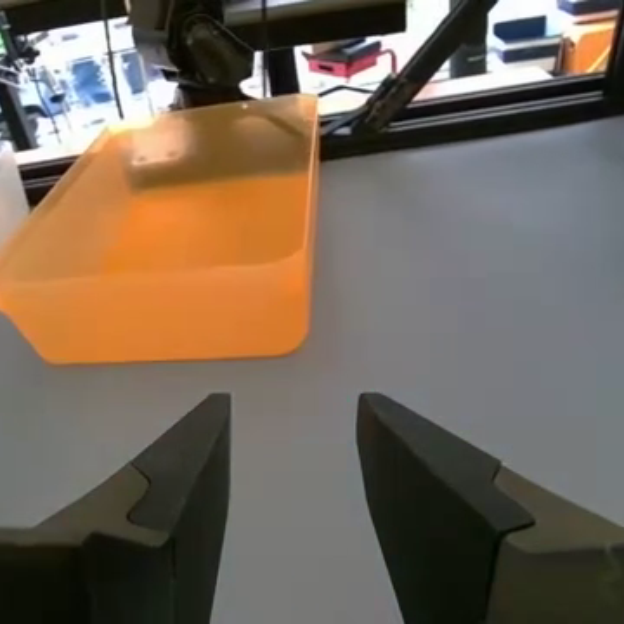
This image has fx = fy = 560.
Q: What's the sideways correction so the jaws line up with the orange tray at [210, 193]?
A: 0.038 meters left
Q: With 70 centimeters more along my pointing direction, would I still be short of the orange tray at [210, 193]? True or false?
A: false
